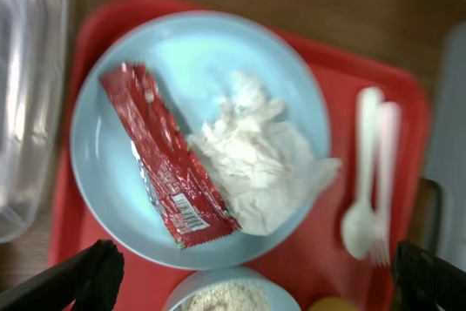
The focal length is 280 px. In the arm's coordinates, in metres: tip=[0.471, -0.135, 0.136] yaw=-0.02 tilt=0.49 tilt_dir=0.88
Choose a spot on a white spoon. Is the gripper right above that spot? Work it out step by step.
White spoon: at (358, 219)
Spot straight below the gripper: (208, 193)
Offset right in the image ≈ 0.143 m
Offset up in the image ≈ -0.039 m
Image right, in the arm's axes = (cos(yaw), sin(yaw)) = (cos(-0.02), sin(-0.02)) = (1.000, -0.020)
Image up, in the arm's axes = (-sin(yaw), cos(yaw)) = (0.020, 1.000)
Move = offset right · image right + offset up · image up = 0.143 · (1.000, -0.020) + (-0.039) · (0.020, 1.000) = (0.142, -0.042) m
Target = tip + move = (0.471, -0.135) + (0.142, -0.042) = (0.613, -0.177) m
Distance to move = √(0.142² + (-0.042)²) = 0.148 m
Lined up (within 0.02 m)? 0.148 ≥ 0.02, so no
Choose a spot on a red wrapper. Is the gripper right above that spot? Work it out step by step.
Red wrapper: at (198, 219)
Spot straight below the gripper: (208, 193)
Offset right in the image ≈ -0.006 m
Offset up in the image ≈ -0.020 m
Image right, in the arm's axes = (cos(yaw), sin(yaw)) = (cos(-0.02), sin(-0.02)) = (1.000, -0.020)
Image up, in the arm's axes = (-sin(yaw), cos(yaw)) = (0.020, 1.000)
Move = offset right · image right + offset up · image up = -0.006 · (1.000, -0.020) + (-0.020) · (0.020, 1.000) = (-0.006, -0.020) m
Target = tip + move = (0.471, -0.135) + (-0.006, -0.020) = (0.465, -0.155) m
Distance to move = √((-0.006)² + (-0.020)²) = 0.021 m
Lined up (within 0.02 m)? 0.021 ≥ 0.02, so no
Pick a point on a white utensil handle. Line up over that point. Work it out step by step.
White utensil handle: at (370, 97)
Spot straight below the gripper: (208, 193)
Offset right in the image ≈ 0.149 m
Offset up in the image ≈ 0.074 m
Image right, in the arm's axes = (cos(yaw), sin(yaw)) = (cos(-0.02), sin(-0.02)) = (1.000, -0.020)
Image up, in the arm's axes = (-sin(yaw), cos(yaw)) = (0.020, 1.000)
Move = offset right · image right + offset up · image up = 0.149 · (1.000, -0.020) + 0.074 · (0.020, 1.000) = (0.150, 0.071) m
Target = tip + move = (0.471, -0.135) + (0.150, 0.071) = (0.621, -0.064) m
Distance to move = √(0.150² + 0.071²) = 0.166 m
Lined up before the move (within 0.02 m)? 0.166 ≥ 0.02, so no
